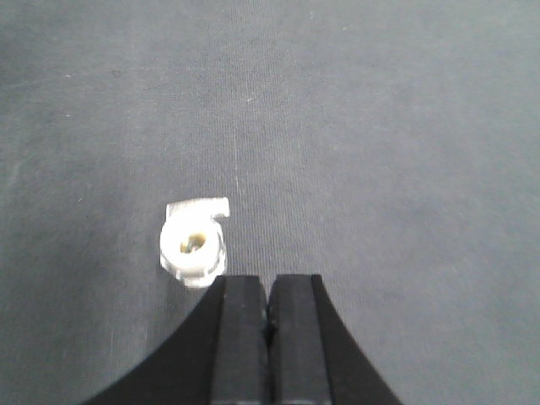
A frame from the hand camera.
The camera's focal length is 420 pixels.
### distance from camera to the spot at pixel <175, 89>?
39.2 cm

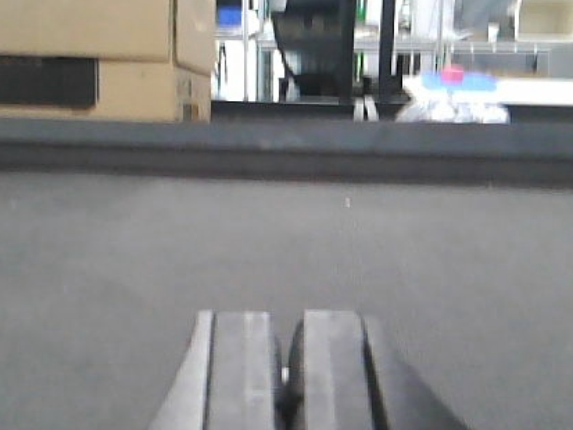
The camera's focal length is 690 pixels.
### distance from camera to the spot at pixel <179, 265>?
62.8 cm

